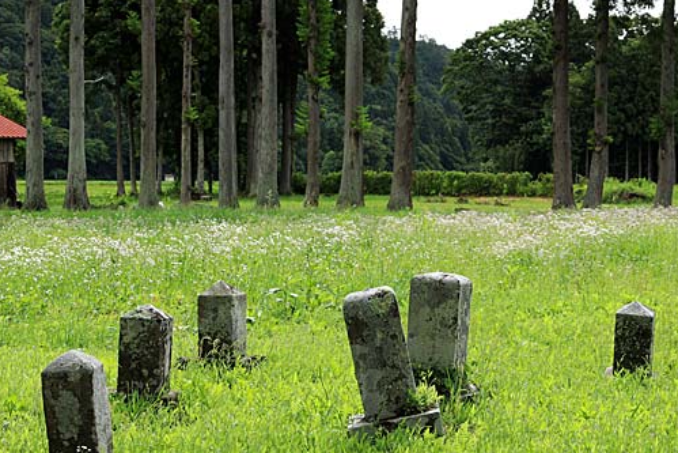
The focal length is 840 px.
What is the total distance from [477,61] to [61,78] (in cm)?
3546

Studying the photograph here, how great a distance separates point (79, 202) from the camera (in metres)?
26.5

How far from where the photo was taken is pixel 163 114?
46.9 m

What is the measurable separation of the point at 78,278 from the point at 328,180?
159 feet

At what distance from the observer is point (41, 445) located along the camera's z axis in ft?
17.7

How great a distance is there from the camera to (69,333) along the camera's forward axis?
921 centimetres

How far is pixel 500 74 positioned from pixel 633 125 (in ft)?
40.2

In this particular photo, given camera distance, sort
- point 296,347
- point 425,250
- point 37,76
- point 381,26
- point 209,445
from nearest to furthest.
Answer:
point 209,445 → point 296,347 → point 425,250 → point 37,76 → point 381,26

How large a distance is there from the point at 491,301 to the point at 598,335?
84.5 inches

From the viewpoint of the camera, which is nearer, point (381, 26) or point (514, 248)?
point (514, 248)

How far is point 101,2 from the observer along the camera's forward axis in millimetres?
44487

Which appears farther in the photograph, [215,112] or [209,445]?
[215,112]

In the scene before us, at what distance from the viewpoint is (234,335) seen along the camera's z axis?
7547 millimetres

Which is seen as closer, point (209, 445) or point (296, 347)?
point (209, 445)

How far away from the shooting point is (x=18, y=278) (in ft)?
39.2

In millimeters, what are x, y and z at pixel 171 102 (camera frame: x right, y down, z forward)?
(-9085, -6725, 46109)

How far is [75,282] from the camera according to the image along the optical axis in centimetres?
1172

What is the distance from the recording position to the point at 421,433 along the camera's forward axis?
18.2 ft

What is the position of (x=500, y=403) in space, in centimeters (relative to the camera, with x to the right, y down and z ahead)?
(121, 132, 629)

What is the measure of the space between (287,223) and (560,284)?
8.31m

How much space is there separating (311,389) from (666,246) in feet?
35.5

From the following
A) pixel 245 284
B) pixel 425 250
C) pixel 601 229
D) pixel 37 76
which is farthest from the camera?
pixel 37 76

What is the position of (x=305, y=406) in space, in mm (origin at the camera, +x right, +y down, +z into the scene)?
(-250, 1322, 6230)
